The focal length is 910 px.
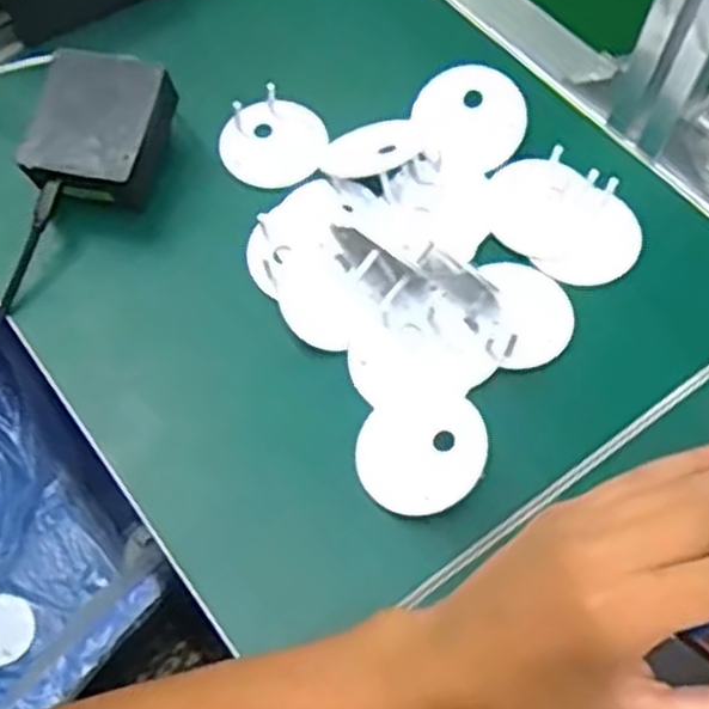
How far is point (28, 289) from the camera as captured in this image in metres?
0.492

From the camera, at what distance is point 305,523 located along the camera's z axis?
16.78 inches

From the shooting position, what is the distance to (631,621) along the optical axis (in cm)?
30.9

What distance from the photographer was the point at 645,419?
1.529ft

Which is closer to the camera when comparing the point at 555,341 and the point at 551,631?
the point at 551,631

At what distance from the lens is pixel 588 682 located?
31.9cm

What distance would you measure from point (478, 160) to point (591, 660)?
0.299m

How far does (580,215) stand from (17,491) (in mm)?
599

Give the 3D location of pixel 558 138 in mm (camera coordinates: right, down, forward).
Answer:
(110, -117, 511)

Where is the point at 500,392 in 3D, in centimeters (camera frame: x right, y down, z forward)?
(7.1, 1.9, 46.3)

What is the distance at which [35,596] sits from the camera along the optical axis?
32.87 inches

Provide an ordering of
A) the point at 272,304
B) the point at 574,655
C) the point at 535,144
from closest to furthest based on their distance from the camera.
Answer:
the point at 574,655 < the point at 272,304 < the point at 535,144

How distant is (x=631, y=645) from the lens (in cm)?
30.8

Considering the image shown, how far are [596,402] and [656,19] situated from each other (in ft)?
0.632

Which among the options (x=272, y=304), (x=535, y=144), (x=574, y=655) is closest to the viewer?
(x=574, y=655)

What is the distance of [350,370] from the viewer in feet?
1.532

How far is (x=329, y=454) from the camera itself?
439 millimetres

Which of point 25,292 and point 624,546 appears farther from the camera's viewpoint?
point 25,292

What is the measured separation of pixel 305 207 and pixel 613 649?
0.933ft

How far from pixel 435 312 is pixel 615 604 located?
19.8cm

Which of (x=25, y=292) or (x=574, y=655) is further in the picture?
(x=25, y=292)

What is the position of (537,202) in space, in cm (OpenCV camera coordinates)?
(9.9, -8.3, 51.4)

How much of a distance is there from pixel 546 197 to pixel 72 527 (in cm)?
56.9
